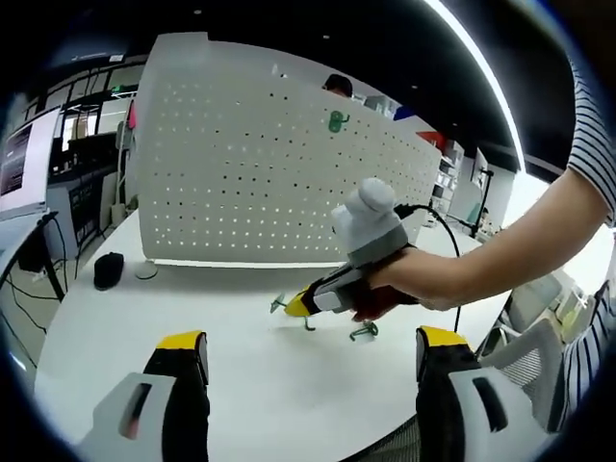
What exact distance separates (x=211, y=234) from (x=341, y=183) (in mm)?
274

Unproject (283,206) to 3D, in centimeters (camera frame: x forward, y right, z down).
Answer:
(38.0, -4.9, -5.8)

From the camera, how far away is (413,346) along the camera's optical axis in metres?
0.281

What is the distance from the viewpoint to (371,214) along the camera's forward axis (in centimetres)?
18.3

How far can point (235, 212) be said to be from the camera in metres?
0.350

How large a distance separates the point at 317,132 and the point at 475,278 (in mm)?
335

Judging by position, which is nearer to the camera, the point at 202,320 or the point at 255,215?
the point at 202,320

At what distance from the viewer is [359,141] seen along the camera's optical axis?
37.4 centimetres

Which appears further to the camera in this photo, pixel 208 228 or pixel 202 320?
pixel 208 228

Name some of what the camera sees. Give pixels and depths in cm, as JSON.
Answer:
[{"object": "table", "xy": [241, 385], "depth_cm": 17.8}]

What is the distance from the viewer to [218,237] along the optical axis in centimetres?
35.7

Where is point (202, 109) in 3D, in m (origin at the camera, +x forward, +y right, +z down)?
(0.249, -0.174, -0.208)

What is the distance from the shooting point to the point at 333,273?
26.7 cm

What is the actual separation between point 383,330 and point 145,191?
0.484 metres

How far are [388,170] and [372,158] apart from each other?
5.9 cm

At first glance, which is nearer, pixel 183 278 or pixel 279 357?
pixel 279 357

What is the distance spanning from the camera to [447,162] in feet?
10.414

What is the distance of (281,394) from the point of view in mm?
181
